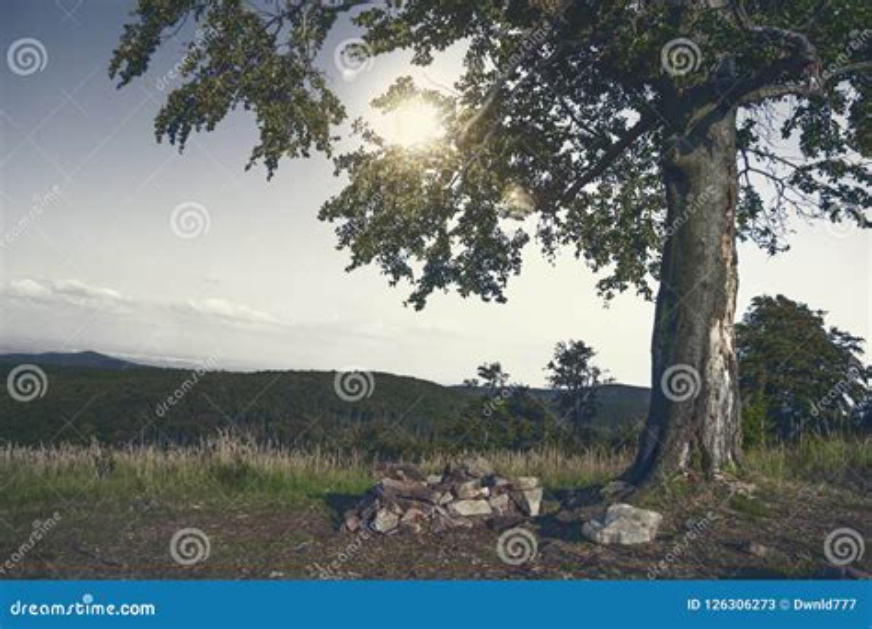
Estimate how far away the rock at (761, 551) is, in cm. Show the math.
Edges: (745, 545), (773, 554)
Real size ≈ 34.3 cm
Size in the image = sqrt((773 - 745)^2 + (554 - 545)^2) = 29 px
Focal length ≈ 740 px
Distance = focal length * real size / size in the image = 740 * 34.3 / 29 = 875.2 cm
